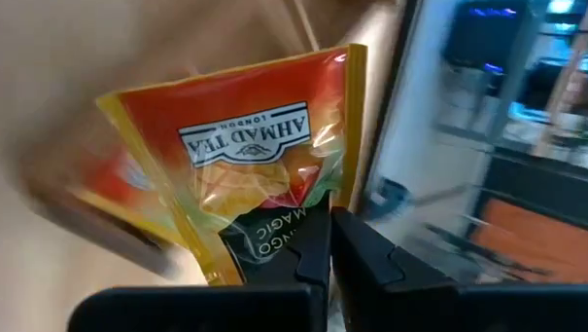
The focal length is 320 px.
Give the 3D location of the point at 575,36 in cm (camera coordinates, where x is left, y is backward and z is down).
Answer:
(-208.1, -223.2, -95.5)

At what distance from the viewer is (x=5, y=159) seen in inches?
6.00

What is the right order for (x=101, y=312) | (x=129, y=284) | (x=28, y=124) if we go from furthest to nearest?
1. (x=129, y=284)
2. (x=28, y=124)
3. (x=101, y=312)

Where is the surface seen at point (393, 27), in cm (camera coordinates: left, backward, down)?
(-11.0, -34.4, -15.3)

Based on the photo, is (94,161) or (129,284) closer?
(94,161)

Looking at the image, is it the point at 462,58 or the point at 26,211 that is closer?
the point at 26,211

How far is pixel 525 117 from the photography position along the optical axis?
257.9 cm

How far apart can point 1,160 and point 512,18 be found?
9.738 feet

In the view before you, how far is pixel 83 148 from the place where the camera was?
174 mm

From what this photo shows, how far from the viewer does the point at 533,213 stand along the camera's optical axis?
3537 mm

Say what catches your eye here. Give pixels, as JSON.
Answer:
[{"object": "orange-and-yellow sachet", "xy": [251, 154]}]

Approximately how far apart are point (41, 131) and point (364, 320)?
173 mm

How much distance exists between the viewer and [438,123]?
2.863 meters

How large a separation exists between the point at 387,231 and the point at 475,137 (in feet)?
3.978

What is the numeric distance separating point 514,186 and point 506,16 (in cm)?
218.3

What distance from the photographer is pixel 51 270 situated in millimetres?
183

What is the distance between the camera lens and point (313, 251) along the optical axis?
7.2 cm

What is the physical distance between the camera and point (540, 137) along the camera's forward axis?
2.531 meters
